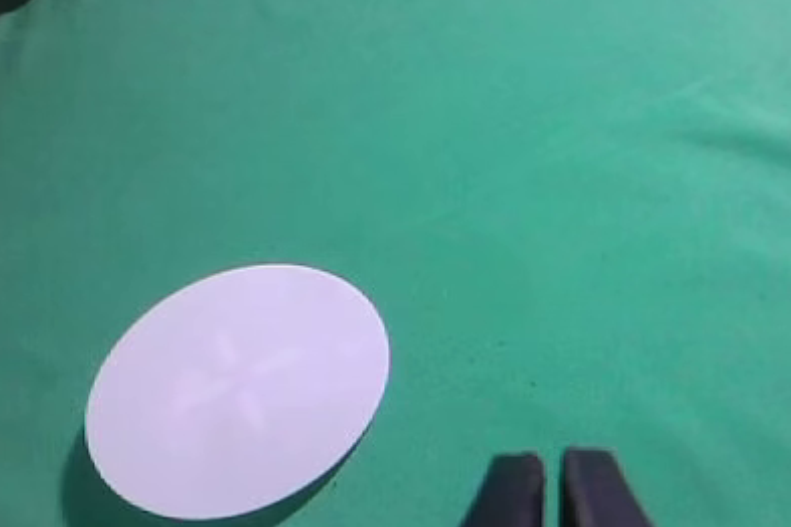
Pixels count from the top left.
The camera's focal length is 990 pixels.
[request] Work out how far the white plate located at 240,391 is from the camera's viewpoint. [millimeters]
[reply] About 388mm from the camera.
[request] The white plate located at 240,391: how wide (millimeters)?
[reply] About 118mm, judging by the image.
